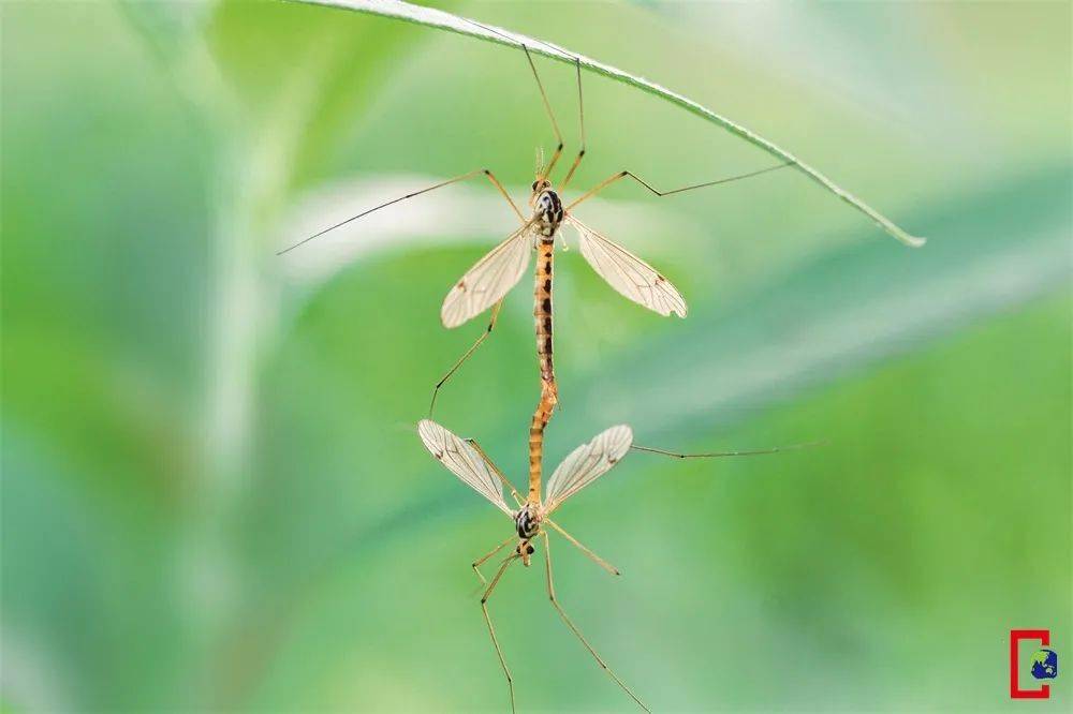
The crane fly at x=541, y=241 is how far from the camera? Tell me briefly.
Roughly 13.1 centimetres from the viewpoint.

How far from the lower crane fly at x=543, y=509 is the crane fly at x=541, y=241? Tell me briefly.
They're about 2.4 centimetres apart.

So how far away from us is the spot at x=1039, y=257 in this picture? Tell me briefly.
Roughly 14.0 centimetres.

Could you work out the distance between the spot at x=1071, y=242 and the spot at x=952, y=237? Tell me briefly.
They're about 1.1 centimetres apart.

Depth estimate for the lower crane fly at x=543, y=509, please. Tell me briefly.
I'd estimate 13.5 centimetres.

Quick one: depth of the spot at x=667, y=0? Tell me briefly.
About 14.4 centimetres from the camera.

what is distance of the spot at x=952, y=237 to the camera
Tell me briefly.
Its depth is about 14.4 centimetres.

